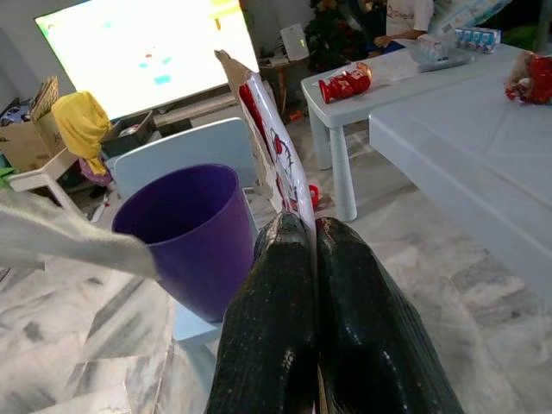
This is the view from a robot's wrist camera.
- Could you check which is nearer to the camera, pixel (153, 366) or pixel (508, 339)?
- Pixel (508, 339)
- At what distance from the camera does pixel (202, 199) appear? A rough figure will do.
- Approx. 86 centimeters
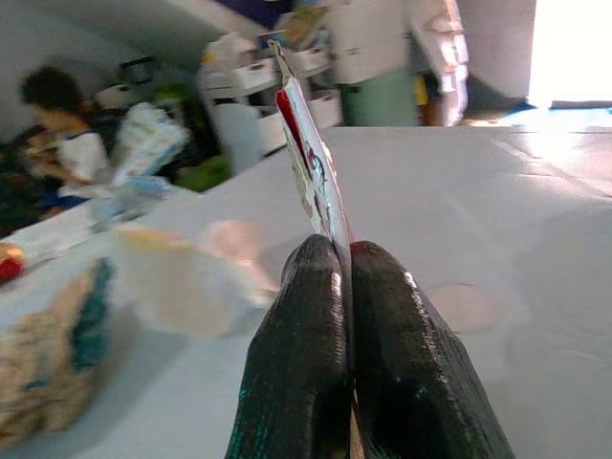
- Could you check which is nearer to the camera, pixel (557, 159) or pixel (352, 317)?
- Pixel (352, 317)
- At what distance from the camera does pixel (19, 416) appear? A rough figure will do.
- Approx. 21 centimeters
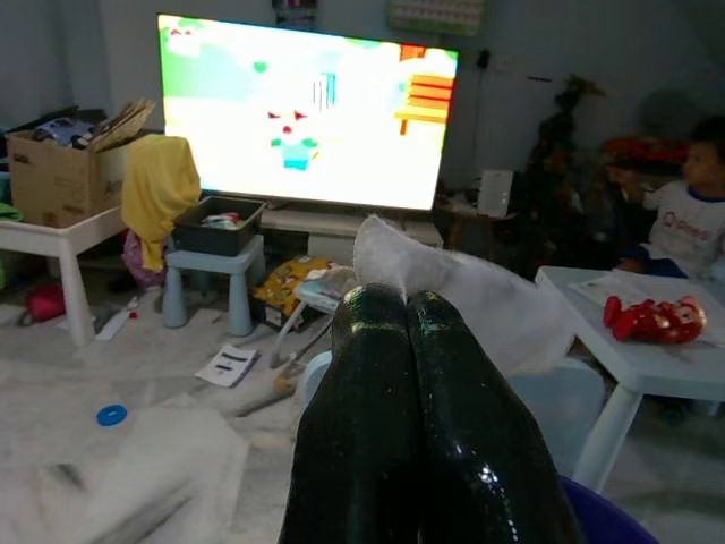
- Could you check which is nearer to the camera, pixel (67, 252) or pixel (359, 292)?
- Pixel (359, 292)
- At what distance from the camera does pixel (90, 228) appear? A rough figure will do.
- Approx. 141 centimeters
